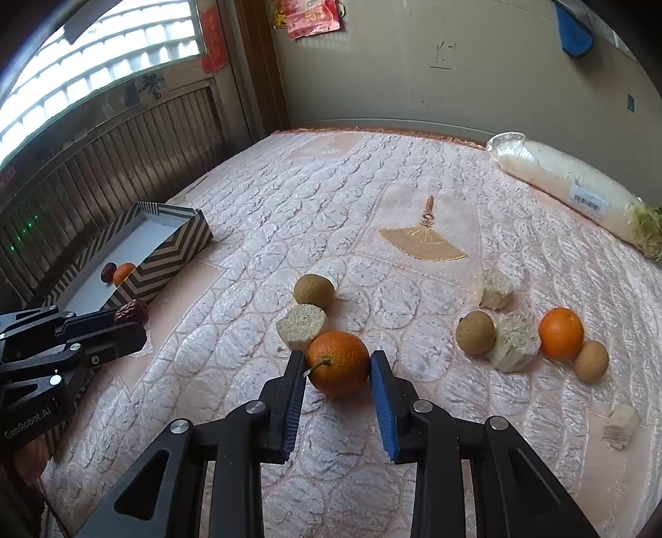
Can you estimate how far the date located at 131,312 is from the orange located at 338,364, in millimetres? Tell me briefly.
Looks like 127 millimeters.
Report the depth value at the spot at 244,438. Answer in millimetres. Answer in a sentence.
I'd estimate 63 millimeters.
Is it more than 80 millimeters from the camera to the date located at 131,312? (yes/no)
Yes.
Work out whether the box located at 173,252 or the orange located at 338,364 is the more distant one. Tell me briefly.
the box
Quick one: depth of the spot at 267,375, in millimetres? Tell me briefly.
Around 140 millimeters.
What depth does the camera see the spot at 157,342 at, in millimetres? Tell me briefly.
Looks like 164 millimeters.
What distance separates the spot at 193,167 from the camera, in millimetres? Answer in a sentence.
It's about 499 millimeters away.
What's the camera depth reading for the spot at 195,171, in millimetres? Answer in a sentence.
I'd say 507 millimeters.
